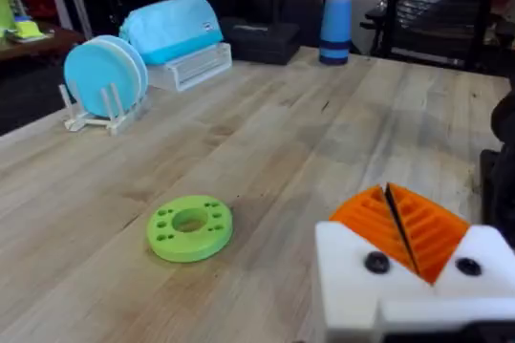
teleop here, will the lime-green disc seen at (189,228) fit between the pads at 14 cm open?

Yes.

